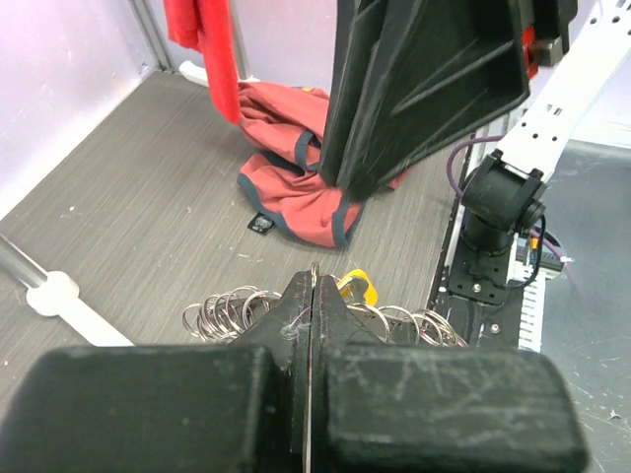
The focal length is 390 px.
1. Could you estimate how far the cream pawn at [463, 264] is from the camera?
no cream pawn in view
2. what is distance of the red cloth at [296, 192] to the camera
608 mm
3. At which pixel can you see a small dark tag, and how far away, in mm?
[258, 224], 593 mm
